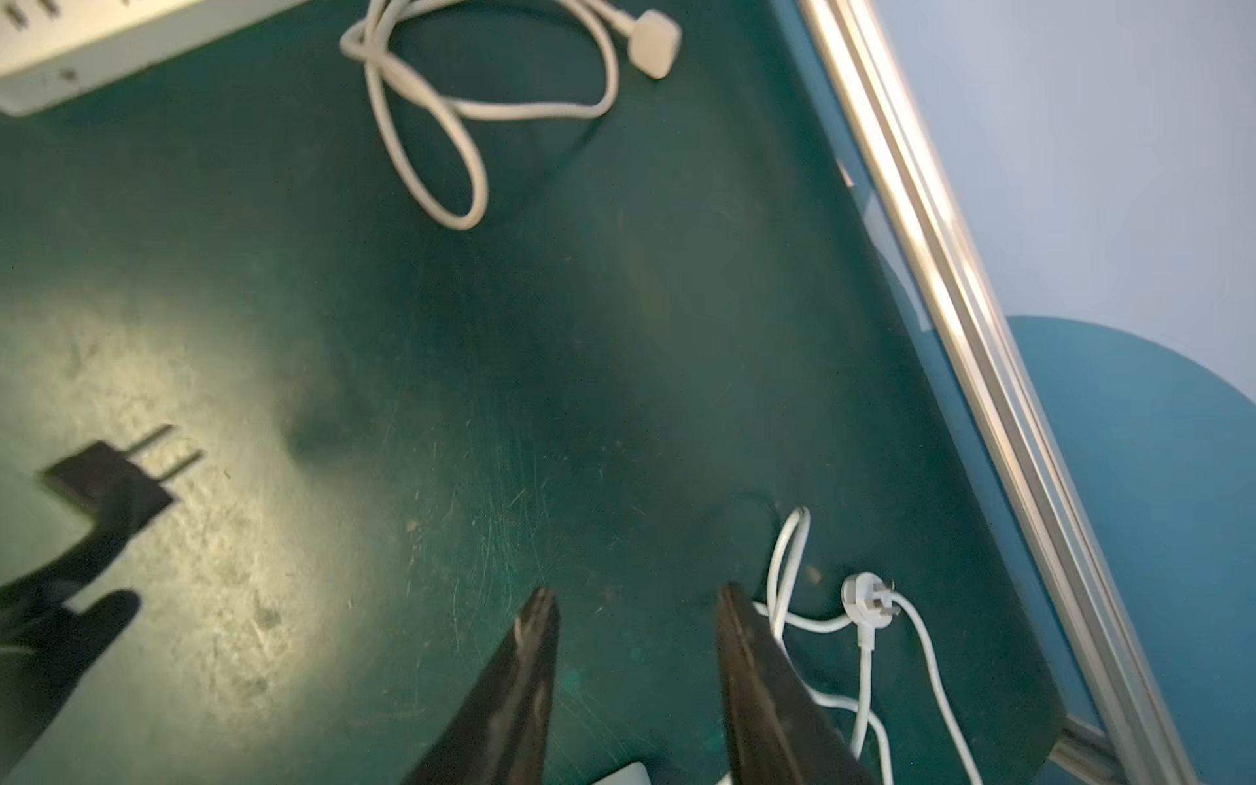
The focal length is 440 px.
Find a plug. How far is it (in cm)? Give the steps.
Location: (656, 31)
Opposite edges: (631, 31), (676, 55)
Apparent span = √((676 − 631)² + (55 − 31)²) = 51 px
Physical span ≈ 3.9 cm
Depth = focal length × physical span ÷ apparent span = 440 × 3.9 ÷ 51 = 33.6 cm
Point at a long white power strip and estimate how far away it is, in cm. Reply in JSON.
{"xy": [141, 36], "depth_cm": 24.3}
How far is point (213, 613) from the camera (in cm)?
24.3
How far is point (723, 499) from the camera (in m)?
0.339
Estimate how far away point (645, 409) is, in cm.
32.7
